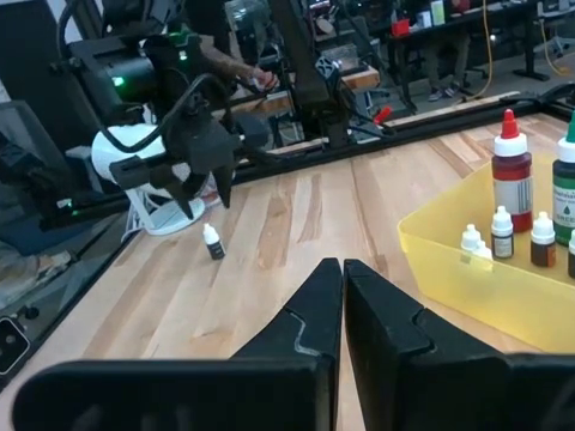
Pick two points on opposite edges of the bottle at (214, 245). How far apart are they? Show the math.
Actual span ≈ 4.8 cm
Edge pixels: (204, 224), (221, 258)
Apparent span = √((221 - 204)² + (258 - 224)²) = 38 px
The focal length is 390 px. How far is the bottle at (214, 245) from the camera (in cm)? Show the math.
Distance = focal length · actual span / apparent span = 390 · 4.8 / 38 = 49.3 cm
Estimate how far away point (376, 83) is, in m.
1.632
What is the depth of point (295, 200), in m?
0.616
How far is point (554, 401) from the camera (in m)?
0.035
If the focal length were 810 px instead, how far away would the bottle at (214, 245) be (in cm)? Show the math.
Distance = focal length · actual span / apparent span = 810 · 4.8 / 38 = 102.3 cm
